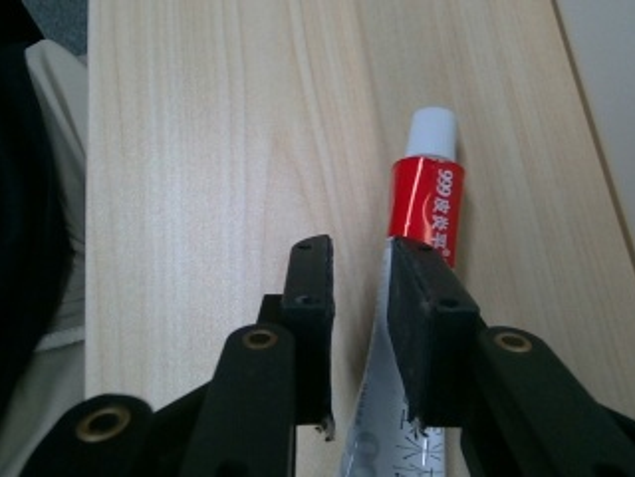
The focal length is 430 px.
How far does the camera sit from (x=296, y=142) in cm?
14.9

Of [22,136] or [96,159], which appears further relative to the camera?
[22,136]

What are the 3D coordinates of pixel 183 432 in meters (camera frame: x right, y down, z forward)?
(-0.019, 0.028, 0.062)

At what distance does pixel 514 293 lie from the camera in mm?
130

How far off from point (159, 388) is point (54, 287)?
12.9cm

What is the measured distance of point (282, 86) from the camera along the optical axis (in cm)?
15.5

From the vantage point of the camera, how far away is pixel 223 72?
0.16 meters

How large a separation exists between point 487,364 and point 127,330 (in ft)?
0.37

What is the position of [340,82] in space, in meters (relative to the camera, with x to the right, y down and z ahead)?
(0.008, -0.055, 0.153)

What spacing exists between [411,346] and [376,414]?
0.098 feet

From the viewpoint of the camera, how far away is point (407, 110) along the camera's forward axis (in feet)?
0.49

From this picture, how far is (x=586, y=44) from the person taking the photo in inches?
5.76

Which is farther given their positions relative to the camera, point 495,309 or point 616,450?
point 495,309

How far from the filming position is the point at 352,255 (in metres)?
0.14

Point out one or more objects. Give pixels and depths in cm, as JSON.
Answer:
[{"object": "tube", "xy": [427, 205], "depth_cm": 11.6}]

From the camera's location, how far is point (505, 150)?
5.57 inches

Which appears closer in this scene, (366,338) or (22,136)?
(366,338)

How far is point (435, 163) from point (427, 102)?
0.124 feet
